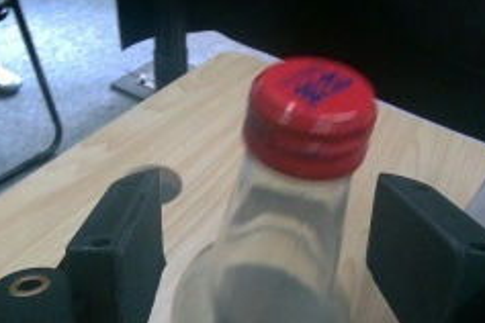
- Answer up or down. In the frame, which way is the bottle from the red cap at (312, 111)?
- Down
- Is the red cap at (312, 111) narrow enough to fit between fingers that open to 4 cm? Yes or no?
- Yes
